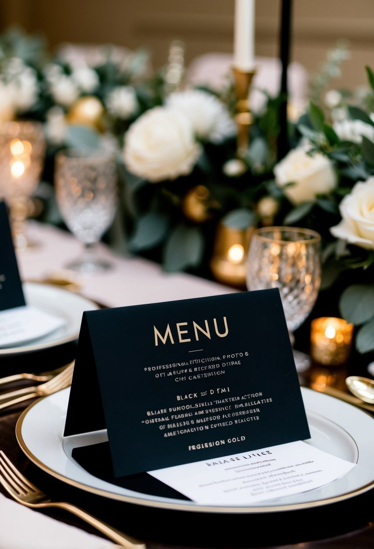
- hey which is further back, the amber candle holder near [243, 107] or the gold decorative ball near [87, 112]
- the gold decorative ball
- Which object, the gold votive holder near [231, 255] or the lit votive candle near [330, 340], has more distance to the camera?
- the gold votive holder
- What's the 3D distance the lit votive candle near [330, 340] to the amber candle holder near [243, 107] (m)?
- approximately 0.41 metres
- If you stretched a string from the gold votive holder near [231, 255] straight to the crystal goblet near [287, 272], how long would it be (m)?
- approximately 0.33 metres
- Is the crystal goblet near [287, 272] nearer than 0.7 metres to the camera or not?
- no
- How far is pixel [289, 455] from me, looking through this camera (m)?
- approximately 0.94 metres
